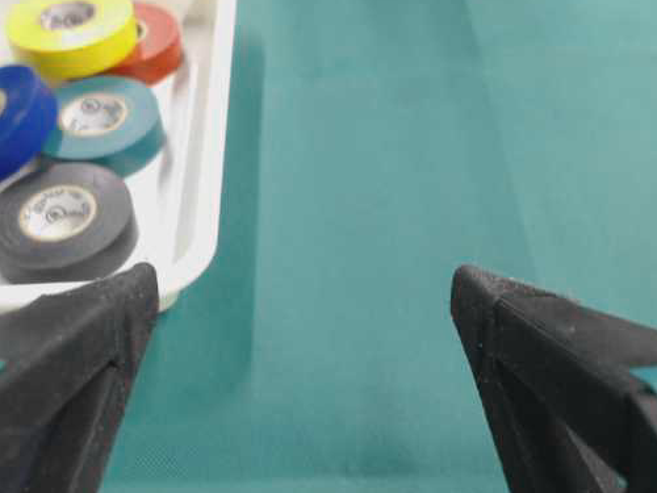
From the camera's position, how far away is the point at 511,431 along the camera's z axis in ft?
0.453

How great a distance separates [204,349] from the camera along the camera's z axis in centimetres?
36.8

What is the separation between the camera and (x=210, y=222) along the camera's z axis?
0.366 m

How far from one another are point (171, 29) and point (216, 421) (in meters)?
0.271

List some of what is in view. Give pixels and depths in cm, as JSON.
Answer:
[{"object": "case", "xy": [206, 97], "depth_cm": 44.3}]

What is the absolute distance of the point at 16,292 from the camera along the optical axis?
0.339 meters

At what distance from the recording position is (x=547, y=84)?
497mm

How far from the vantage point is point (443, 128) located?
473 millimetres

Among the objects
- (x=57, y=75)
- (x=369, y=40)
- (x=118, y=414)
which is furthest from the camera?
(x=369, y=40)

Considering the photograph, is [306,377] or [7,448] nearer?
[7,448]

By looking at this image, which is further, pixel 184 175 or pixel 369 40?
pixel 369 40

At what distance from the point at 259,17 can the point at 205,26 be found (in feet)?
0.122

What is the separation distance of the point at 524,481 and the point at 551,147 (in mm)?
350

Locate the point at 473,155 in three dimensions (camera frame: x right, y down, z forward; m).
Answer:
(0.078, -0.049, 0.457)

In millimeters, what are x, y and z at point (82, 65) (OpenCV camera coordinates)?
(-138, -102, 468)

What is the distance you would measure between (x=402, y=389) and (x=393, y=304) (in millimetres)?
47

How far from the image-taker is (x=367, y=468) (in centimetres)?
32.7

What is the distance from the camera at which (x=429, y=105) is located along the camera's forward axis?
48.7cm
